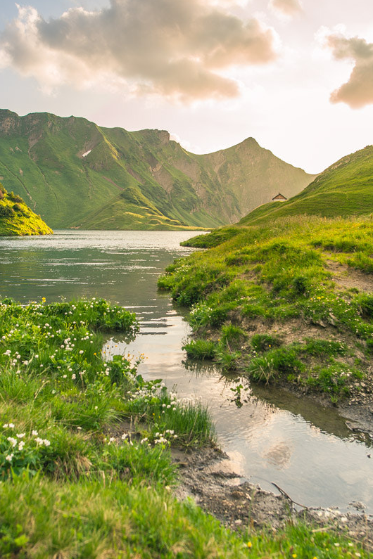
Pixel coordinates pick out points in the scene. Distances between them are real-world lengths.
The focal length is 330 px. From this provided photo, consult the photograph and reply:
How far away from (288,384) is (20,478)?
7.98m

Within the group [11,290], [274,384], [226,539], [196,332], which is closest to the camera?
[226,539]

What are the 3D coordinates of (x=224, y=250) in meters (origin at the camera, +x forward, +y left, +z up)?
(28.72, -3.27, 2.53)

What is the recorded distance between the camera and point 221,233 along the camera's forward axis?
73892 millimetres

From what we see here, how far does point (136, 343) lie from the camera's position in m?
14.3

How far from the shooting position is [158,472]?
5271mm

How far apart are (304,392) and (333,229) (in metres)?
15.6

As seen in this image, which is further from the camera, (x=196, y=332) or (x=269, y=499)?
(x=196, y=332)

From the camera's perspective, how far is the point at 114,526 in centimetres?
327

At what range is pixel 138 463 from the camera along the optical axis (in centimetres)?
529

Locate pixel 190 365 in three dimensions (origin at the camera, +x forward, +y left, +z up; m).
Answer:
(12.03, -0.13, -3.15)

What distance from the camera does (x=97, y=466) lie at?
5120mm

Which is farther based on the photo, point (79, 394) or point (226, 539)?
point (79, 394)

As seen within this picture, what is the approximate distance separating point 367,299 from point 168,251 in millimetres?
59895

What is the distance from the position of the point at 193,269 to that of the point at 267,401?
1599 centimetres

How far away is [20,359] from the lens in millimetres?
9288

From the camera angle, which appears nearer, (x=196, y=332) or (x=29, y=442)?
(x=29, y=442)

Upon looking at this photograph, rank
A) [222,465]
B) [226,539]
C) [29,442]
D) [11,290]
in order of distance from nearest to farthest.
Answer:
[226,539] < [29,442] < [222,465] < [11,290]

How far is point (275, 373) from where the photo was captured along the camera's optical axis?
411 inches

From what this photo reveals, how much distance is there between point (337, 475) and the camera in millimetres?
6195

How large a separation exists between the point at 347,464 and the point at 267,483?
1792 mm

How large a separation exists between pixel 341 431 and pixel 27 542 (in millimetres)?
7052

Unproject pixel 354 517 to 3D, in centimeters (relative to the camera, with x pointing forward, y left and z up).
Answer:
(510, -252, -359)
